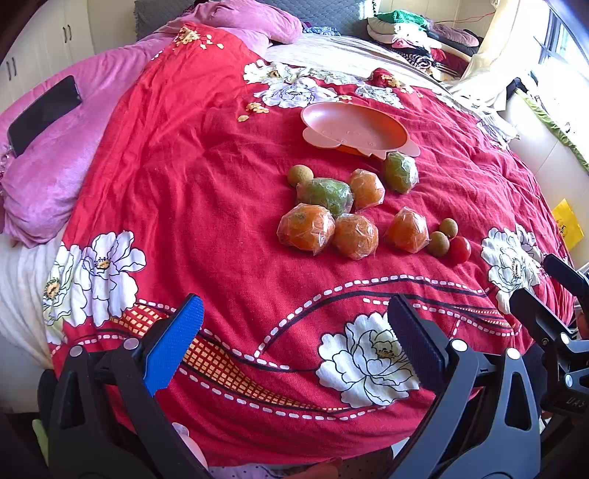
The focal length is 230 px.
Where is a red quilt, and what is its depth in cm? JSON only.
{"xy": [206, 206], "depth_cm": 20.6}
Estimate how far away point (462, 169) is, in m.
0.272
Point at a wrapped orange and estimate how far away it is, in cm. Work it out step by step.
Pixel: (307, 228)
Edge pixels: (281, 218), (332, 235)
Span in pixels = √((332 − 281)² + (235 − 218)²) = 54 px
Actual span ≈ 4.4 cm
Distance = focal length × actual span ÷ span in pixels = 230 × 4.4 ÷ 54 = 18.7 cm
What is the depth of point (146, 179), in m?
0.231
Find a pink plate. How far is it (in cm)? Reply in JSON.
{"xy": [353, 126], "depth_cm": 30.9}
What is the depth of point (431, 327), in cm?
7.5
